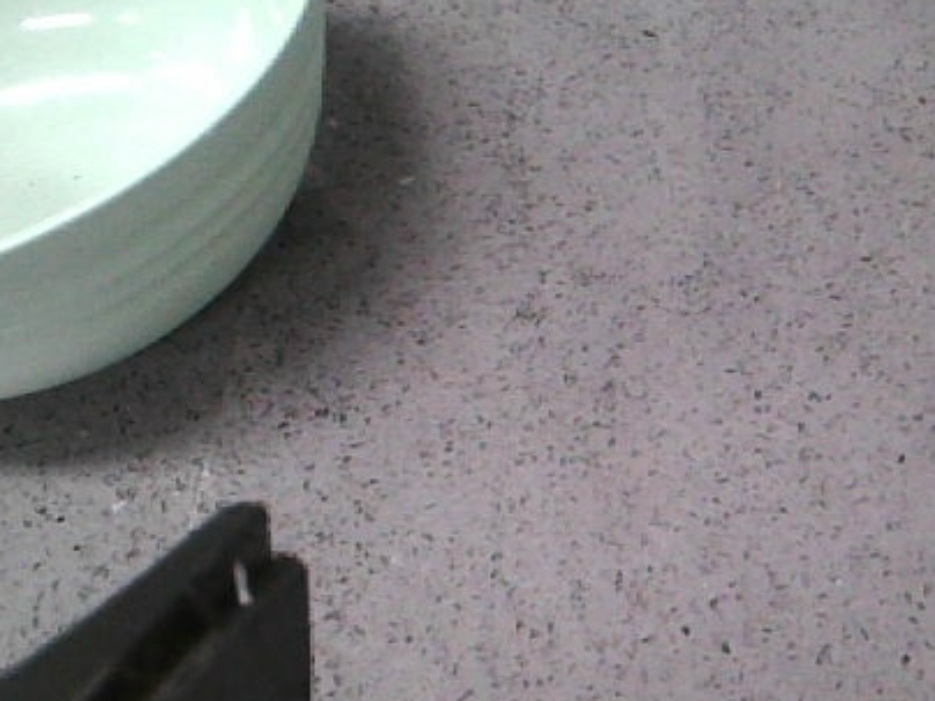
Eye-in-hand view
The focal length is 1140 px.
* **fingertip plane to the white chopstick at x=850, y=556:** No white chopstick visible.
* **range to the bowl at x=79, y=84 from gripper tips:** 33.2 centimetres.
